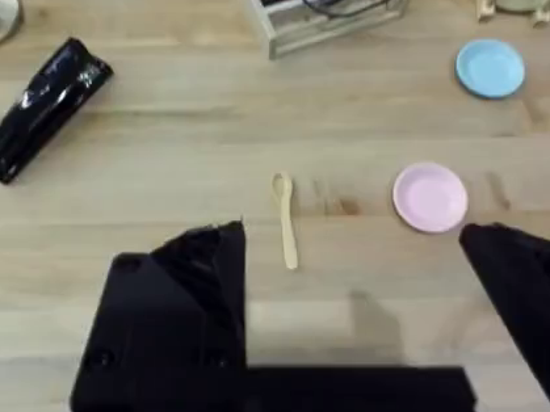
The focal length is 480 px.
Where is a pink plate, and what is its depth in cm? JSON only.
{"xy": [432, 200], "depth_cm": 52.3}
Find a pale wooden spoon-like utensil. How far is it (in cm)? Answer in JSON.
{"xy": [286, 218], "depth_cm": 52.3}
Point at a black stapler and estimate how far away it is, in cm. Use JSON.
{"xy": [45, 108], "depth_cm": 52.8}
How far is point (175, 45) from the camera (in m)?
0.598
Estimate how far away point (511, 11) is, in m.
0.606
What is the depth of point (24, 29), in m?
0.609
